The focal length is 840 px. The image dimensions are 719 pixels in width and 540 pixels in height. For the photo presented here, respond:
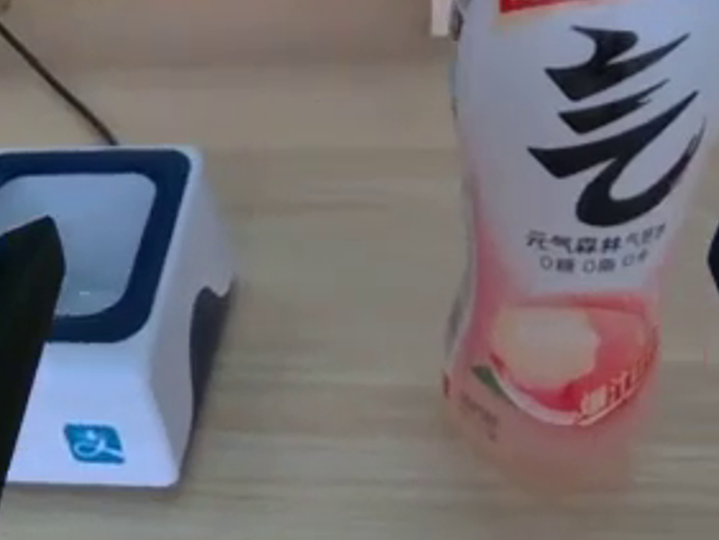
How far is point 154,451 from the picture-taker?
258mm

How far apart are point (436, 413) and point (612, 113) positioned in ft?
0.494

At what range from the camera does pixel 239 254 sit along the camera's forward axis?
1.204 feet

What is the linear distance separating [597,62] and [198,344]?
0.584 feet

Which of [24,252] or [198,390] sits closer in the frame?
[24,252]

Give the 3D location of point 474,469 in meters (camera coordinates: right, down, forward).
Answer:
(0.038, 0.067, 0.279)

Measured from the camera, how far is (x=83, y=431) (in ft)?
0.843

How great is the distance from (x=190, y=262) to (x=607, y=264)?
0.469 feet

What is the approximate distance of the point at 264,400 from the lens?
12.02 inches

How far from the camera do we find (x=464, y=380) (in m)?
0.253

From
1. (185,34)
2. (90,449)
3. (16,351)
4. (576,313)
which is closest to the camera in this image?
(16,351)

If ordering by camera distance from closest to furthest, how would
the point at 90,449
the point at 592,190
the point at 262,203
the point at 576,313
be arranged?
1. the point at 592,190
2. the point at 576,313
3. the point at 90,449
4. the point at 262,203

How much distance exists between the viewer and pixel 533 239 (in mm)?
205

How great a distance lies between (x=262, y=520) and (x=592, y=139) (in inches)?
6.44

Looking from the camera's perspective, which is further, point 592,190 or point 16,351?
point 592,190

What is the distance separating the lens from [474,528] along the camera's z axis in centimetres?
26.4

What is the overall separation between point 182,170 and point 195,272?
0.038 metres

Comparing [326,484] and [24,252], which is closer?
[24,252]

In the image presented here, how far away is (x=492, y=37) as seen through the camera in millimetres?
173

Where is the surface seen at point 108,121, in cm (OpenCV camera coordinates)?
(-13.9, -8.2, 45.6)

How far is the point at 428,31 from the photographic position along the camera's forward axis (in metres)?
0.503

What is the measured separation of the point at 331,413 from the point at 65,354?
0.321 feet

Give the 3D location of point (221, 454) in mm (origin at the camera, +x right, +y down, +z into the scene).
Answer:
(-49, 65, 289)
